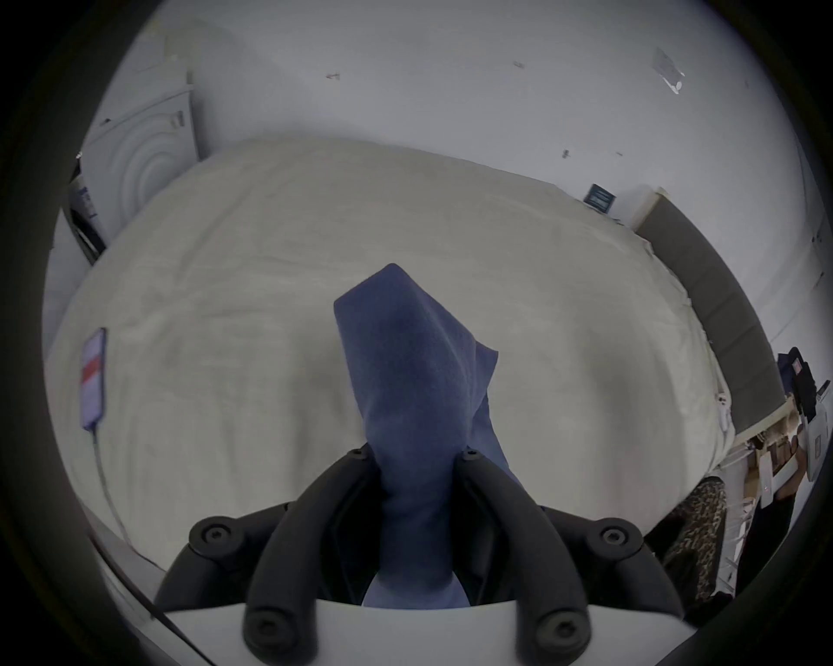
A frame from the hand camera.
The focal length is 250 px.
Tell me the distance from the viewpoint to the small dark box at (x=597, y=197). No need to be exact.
About 0.89 m
